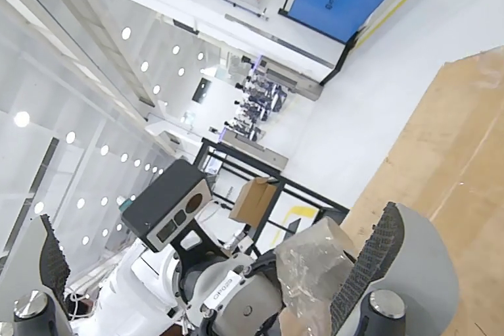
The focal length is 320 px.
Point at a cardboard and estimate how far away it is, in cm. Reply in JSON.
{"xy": [255, 196], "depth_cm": 142.4}
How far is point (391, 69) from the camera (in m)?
2.393
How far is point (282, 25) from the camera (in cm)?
382.7
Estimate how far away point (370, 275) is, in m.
0.082
